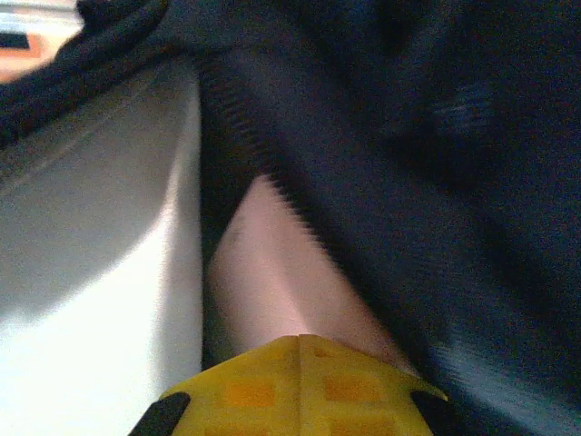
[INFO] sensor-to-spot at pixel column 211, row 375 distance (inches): 2.7
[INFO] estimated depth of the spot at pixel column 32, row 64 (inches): 20.5
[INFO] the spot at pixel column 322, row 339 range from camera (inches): 3.3
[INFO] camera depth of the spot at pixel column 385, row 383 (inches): 2.6
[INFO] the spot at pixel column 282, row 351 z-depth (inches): 3.1
